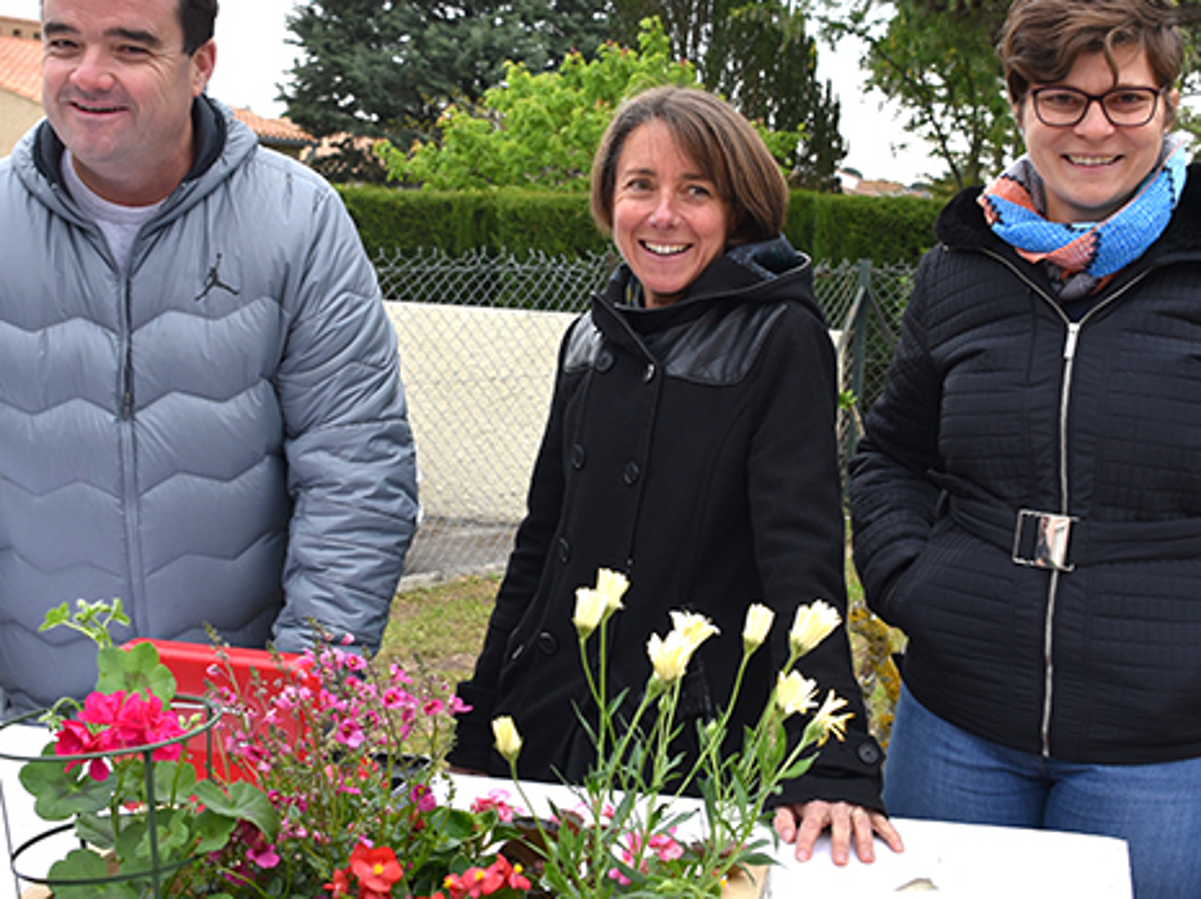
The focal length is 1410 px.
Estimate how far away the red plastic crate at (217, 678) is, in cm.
144.8
